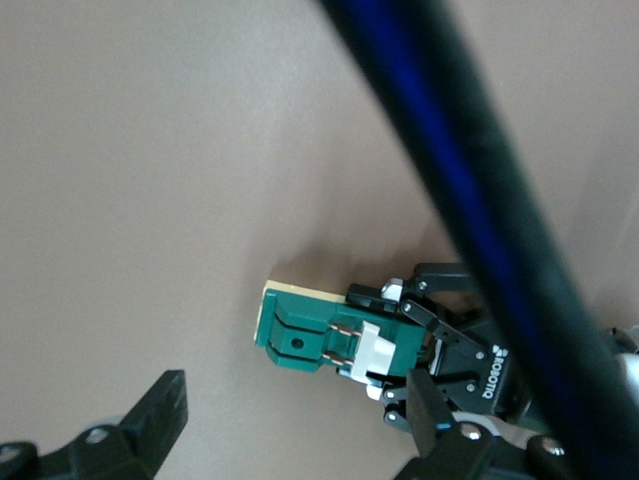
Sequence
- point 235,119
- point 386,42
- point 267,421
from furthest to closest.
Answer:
1. point 267,421
2. point 235,119
3. point 386,42

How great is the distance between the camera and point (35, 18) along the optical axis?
0.807ft

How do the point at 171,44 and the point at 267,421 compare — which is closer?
the point at 171,44

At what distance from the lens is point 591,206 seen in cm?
27.8

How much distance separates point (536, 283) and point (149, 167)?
10.79 inches

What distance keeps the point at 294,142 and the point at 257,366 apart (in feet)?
0.579

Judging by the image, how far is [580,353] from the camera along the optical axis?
234 millimetres

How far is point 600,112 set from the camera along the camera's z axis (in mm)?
262

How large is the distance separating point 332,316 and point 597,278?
0.206 metres

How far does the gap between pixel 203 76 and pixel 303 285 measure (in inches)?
6.32

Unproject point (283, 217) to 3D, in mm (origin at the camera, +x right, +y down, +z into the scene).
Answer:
(-28, -17, 279)

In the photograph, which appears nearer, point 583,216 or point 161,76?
point 161,76

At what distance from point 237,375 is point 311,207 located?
0.149 metres

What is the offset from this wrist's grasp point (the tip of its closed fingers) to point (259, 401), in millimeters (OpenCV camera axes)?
(-41, 72, 154)

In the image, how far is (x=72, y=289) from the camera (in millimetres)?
292

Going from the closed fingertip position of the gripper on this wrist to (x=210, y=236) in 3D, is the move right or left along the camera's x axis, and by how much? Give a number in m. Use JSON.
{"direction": "left", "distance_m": 0.071}

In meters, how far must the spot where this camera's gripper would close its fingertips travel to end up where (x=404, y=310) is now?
0.122

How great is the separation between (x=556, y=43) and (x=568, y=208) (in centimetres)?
11.2

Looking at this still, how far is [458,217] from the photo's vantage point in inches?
10.23

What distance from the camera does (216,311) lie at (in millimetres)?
297

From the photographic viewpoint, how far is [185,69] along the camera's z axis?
254 mm

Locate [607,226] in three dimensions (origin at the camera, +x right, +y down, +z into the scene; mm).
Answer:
(210, -11, 281)

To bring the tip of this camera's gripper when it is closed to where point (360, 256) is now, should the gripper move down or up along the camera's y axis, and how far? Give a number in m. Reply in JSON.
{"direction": "up", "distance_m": 0.049}

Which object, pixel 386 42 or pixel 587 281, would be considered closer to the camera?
pixel 386 42

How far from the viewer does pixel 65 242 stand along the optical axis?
0.282 m

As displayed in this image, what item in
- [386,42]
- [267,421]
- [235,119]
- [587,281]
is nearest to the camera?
[386,42]

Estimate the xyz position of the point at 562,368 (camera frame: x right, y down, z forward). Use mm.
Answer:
(146, 77, 231)
